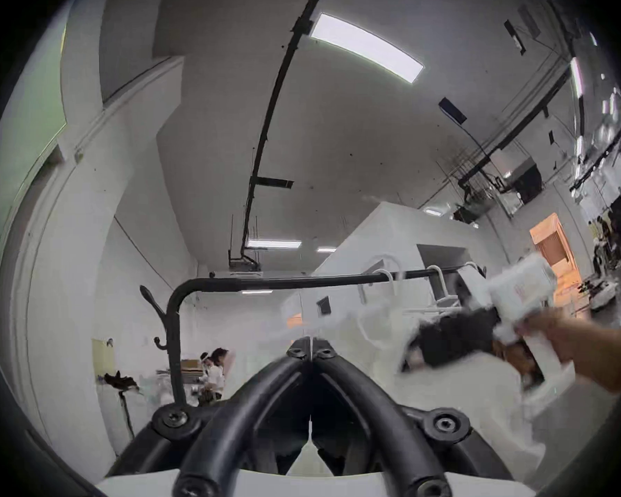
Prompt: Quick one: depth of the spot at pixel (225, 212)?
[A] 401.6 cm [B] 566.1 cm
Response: [B]

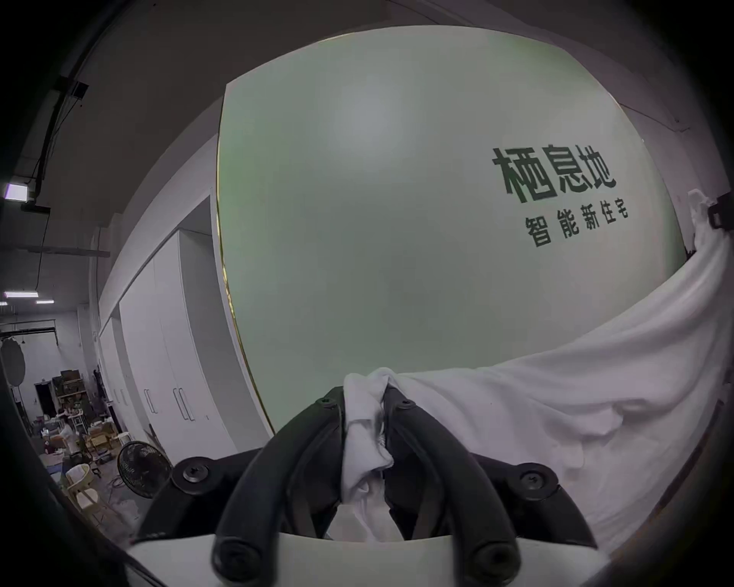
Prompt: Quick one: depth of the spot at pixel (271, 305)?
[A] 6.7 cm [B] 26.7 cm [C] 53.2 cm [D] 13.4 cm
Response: [B]

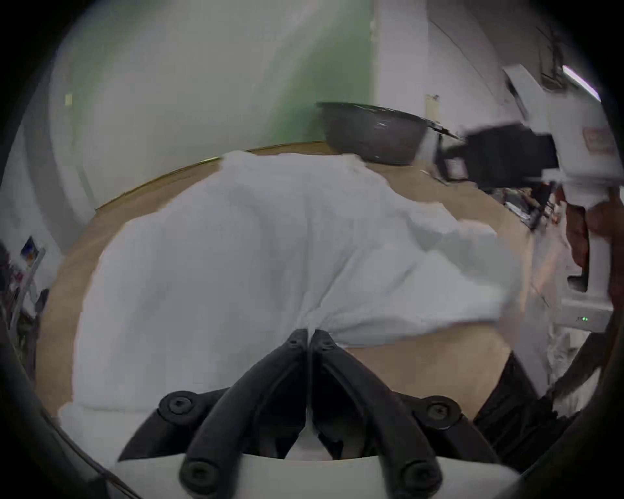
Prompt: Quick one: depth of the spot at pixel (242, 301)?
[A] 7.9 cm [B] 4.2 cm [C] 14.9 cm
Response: [C]

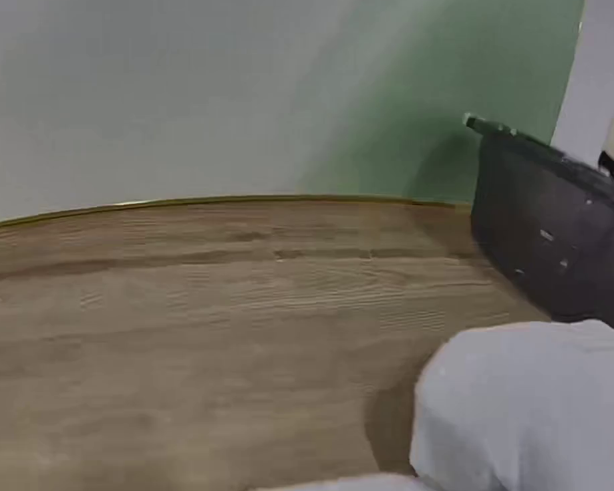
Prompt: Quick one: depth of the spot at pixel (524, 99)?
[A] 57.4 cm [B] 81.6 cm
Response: [A]

